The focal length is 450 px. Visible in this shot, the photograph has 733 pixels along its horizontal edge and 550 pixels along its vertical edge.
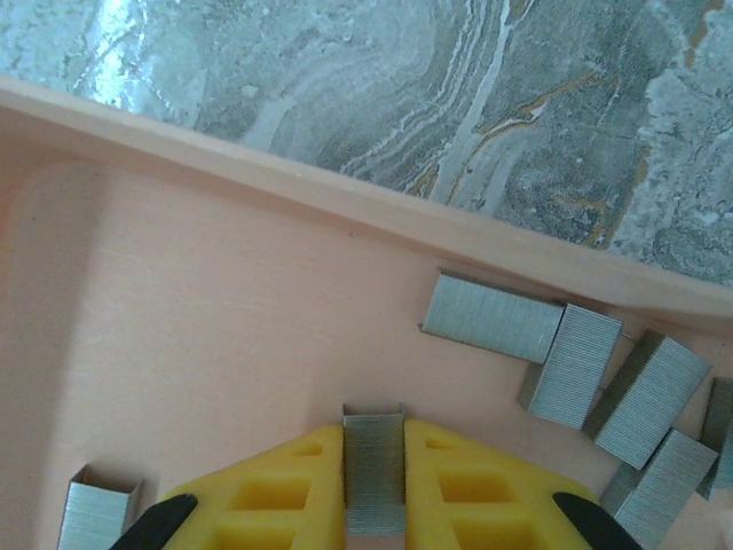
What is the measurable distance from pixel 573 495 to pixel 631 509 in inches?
1.82

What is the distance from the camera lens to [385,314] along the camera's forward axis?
0.299ft

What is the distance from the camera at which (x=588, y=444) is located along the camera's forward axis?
0.097 meters

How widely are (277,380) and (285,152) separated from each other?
4.6cm

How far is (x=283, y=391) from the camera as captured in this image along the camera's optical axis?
9.2 cm

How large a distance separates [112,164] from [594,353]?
0.102 m

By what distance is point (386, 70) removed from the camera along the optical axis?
8.6cm

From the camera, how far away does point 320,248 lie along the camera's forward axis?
0.089m

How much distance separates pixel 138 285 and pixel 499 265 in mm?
72

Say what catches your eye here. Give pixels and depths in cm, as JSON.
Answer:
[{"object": "tray", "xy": [206, 332], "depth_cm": 9.0}]

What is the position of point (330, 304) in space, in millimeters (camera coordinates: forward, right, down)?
(90, -8, 6)

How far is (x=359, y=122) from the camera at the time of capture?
87 millimetres

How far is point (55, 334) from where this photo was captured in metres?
0.089

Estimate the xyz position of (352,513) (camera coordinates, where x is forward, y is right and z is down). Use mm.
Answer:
(90, -3, 48)

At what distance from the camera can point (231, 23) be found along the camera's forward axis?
84 millimetres
